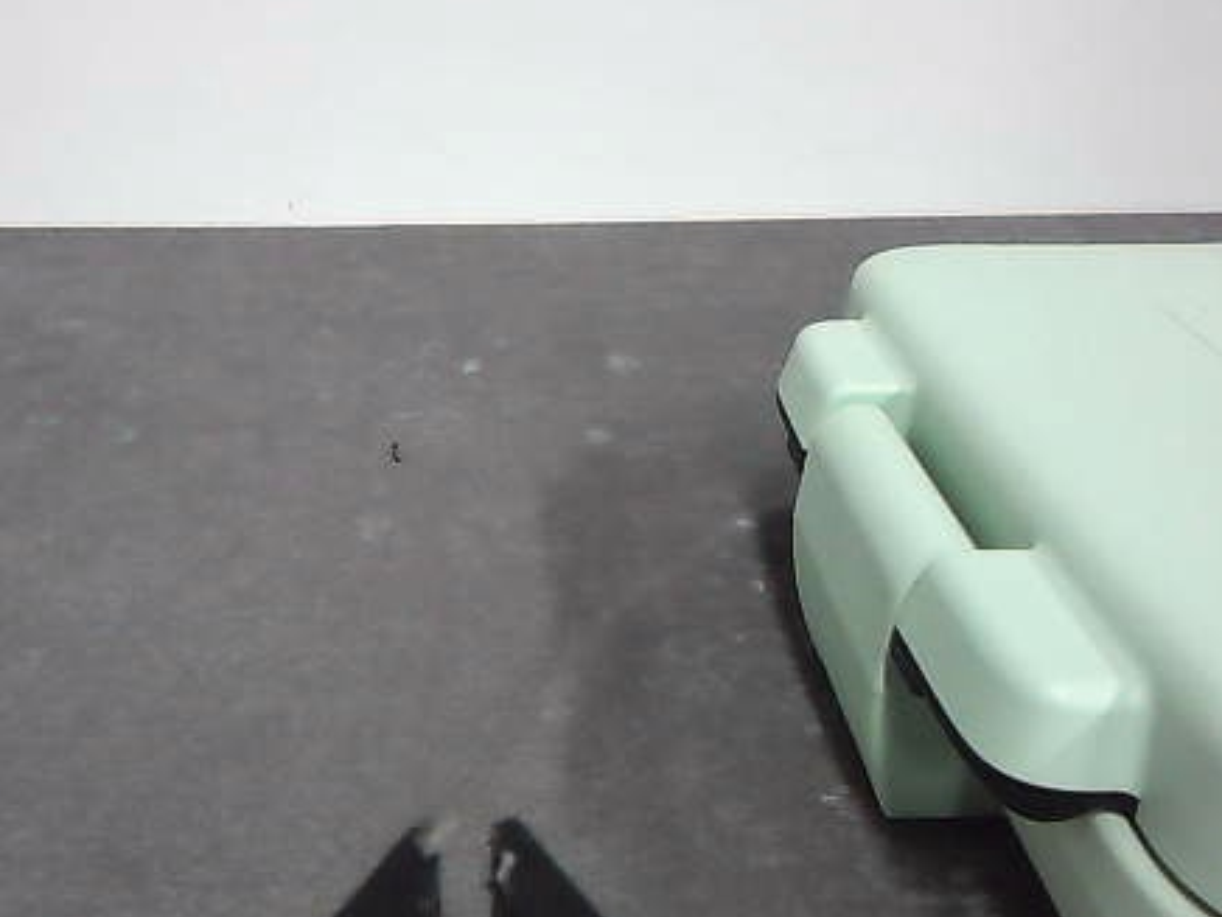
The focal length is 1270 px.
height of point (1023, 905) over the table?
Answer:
Roughly 0.0 cm.
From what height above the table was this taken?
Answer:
Roughly 21.0 cm.
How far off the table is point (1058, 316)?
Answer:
Roughly 8.8 cm.
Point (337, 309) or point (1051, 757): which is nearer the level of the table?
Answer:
Point (337, 309).
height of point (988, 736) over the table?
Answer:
Roughly 6.3 cm.
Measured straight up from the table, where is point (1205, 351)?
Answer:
Roughly 8.8 cm.
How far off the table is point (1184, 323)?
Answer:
Roughly 8.8 cm.
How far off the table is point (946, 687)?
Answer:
Roughly 6.1 cm.
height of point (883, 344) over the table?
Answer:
Roughly 8.1 cm.
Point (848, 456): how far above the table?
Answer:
Roughly 6.9 cm.
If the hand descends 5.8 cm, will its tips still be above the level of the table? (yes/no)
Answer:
Yes.
